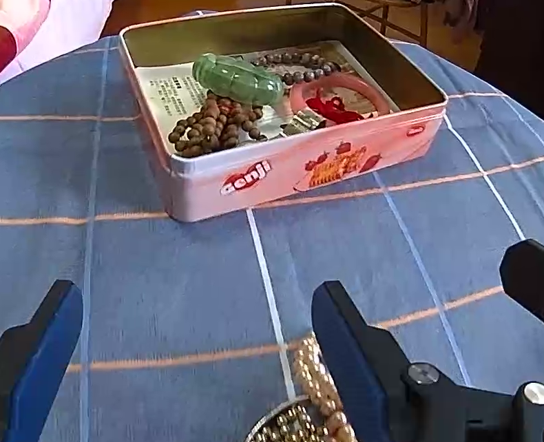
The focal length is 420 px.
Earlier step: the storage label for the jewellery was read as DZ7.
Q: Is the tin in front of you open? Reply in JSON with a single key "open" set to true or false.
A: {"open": true}
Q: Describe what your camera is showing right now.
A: An open pinkish metal tin holding beads, bracelets and a green translucent item sits on a blue checked cloth, with beaded jewellery lying nearer to the dark gripper fingers.
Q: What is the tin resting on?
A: The tin is resting on a blue cloth with a checked pattern of lines.
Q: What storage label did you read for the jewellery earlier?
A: The storage label was DZ7.
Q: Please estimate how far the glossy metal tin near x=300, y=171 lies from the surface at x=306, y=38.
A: Looks like 17.5 cm.
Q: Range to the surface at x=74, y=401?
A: About 16.0 cm.
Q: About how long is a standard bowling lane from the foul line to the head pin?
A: It is about 18.3 metres, or 60 feet, long.
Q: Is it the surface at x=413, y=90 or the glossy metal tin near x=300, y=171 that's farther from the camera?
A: The surface at x=413, y=90.
